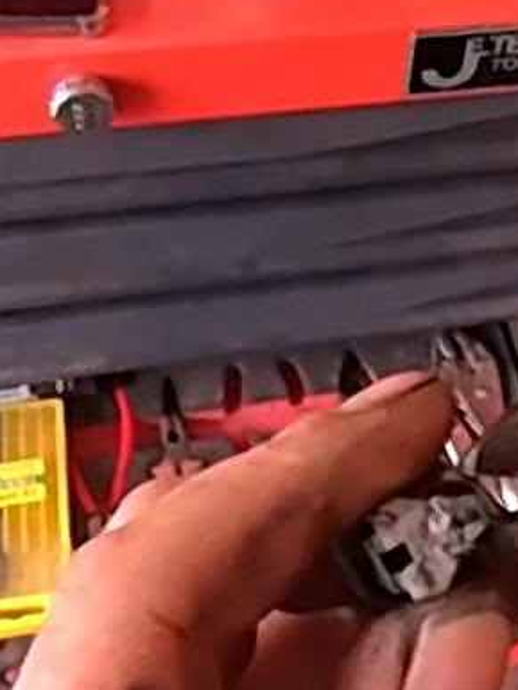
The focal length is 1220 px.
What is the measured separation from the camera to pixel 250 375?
0.89 m

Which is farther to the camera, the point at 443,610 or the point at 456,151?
the point at 456,151

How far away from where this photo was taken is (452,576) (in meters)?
0.15

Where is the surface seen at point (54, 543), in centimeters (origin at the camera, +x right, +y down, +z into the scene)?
(-12.8, 12.5, 80.5)

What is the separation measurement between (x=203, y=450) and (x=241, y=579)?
2.348 ft

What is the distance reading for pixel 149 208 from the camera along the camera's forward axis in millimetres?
701

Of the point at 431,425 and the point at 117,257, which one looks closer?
the point at 431,425

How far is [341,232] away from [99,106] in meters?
0.21

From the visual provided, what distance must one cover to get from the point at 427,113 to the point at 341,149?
0.179ft

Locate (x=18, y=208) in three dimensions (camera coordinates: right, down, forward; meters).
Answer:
(-0.130, -0.075, 0.681)

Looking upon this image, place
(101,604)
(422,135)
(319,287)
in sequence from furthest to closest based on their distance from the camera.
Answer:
(319,287) > (422,135) > (101,604)

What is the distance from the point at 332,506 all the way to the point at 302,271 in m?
0.64

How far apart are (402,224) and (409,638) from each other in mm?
635

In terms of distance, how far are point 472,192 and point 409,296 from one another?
10.2cm

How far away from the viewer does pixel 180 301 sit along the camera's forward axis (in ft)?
2.60

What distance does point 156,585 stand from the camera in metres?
0.14

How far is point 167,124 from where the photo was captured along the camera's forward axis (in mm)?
635

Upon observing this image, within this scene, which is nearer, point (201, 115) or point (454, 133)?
point (201, 115)

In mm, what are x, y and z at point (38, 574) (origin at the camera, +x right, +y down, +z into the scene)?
(-136, 141, 794)

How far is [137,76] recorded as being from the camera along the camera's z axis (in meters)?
0.61

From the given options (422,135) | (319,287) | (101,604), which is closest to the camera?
(101,604)

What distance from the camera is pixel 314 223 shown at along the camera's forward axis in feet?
2.46

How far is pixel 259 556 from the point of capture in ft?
0.47
